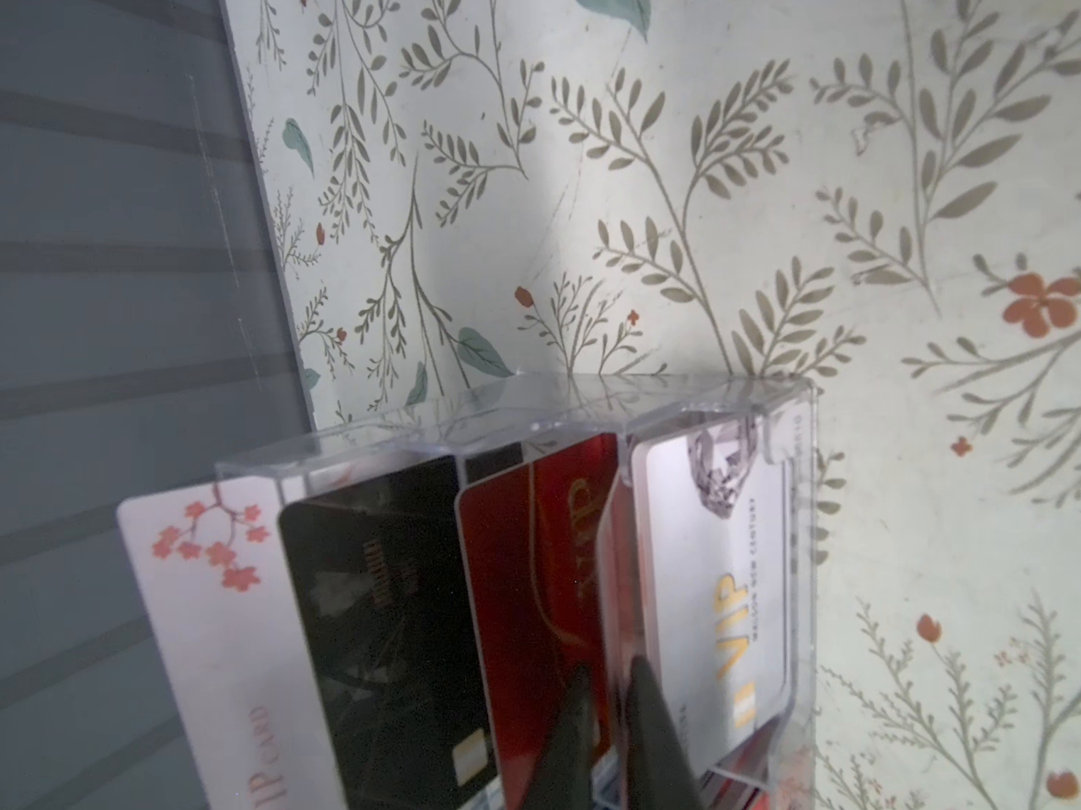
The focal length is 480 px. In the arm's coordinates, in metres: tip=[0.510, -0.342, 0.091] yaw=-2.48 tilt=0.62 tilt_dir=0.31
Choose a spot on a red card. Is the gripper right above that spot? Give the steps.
Red card: at (531, 511)
Where the gripper would land: (638, 644)
Gap right in the image ≈ -0.025 m
Gap up in the image ≈ 0.025 m
Image right, in the arm's axes = (cos(yaw), sin(yaw)) = (cos(-2.48), sin(-2.48)) = (-0.789, -0.614)
Image up, in the arm's axes = (-sin(yaw), cos(yaw)) = (0.614, -0.789)
Move = gap right · image right + gap up · image up = -0.025 · (-0.789, -0.614) + 0.025 · (0.614, -0.789) = (0.035, -0.004) m
New position = tip + move = (0.510, -0.342) + (0.035, -0.004) = (0.545, -0.346) m
Length of the move = √(0.035² + (-0.004)²) = 0.035 m
Lined up (within 0.02 m)? 0.035 ≥ 0.02, so no
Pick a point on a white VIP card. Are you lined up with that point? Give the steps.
White VIP card: at (711, 496)
Where the gripper would land: (638, 644)
Gap right in the image ≈ 0.010 m
Gap up in the image ≈ 0.030 m
Image right, in the arm's axes = (cos(yaw), sin(yaw)) = (cos(-2.48), sin(-2.48)) = (-0.789, -0.614)
Image up, in the arm's axes = (-sin(yaw), cos(yaw)) = (0.614, -0.789)
Move = gap right · image right + gap up · image up = 0.010 · (-0.789, -0.614) + 0.030 · (0.614, -0.789) = (0.011, -0.030) m
New position = tip + move = (0.510, -0.342) + (0.011, -0.030) = (0.521, -0.372) m
Length of the move = √(0.011² + (-0.030)²) = 0.032 m
Lined up (within 0.02 m)? 0.032 ≥ 0.02, so no
